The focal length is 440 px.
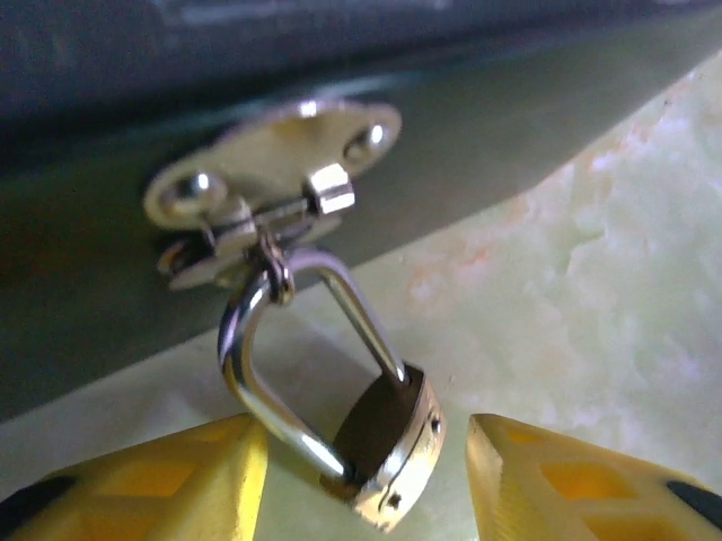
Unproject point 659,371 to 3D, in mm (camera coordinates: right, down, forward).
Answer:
(99, 34, 146)

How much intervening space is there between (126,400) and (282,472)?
3.8cm

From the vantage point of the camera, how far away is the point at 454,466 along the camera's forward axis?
0.372 feet

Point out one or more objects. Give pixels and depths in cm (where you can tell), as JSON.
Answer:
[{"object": "padlock", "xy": [389, 451], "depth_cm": 8.3}, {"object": "pale green table", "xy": [587, 282], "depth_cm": 14.8}, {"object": "clasp", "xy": [271, 180]}]

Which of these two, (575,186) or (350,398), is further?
(575,186)

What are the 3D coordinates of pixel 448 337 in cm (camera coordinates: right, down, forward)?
(2.5, 1.9, 12.5)

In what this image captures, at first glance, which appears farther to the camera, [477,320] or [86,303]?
[477,320]

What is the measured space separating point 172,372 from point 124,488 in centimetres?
4.1

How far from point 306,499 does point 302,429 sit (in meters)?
0.04

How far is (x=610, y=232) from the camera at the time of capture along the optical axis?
160 mm

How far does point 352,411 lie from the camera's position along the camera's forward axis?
101 millimetres

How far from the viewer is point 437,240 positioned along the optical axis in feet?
0.44

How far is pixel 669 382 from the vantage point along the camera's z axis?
5.73 inches

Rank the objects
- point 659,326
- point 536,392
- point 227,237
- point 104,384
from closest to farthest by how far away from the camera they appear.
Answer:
point 227,237 → point 104,384 → point 536,392 → point 659,326

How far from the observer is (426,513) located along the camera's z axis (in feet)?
0.35

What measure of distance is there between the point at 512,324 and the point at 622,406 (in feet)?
0.14

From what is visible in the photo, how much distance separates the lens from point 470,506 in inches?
4.39

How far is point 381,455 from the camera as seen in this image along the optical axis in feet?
0.27
